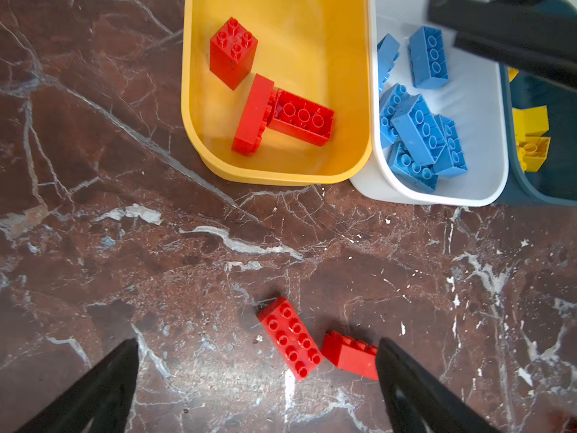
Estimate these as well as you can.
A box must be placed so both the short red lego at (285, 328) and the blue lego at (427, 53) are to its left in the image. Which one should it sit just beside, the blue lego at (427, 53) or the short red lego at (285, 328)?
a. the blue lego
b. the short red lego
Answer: a. the blue lego
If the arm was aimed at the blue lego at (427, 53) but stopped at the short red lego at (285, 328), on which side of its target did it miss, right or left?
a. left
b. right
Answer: a. left
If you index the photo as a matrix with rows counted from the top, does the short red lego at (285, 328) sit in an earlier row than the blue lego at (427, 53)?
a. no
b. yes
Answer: a. no
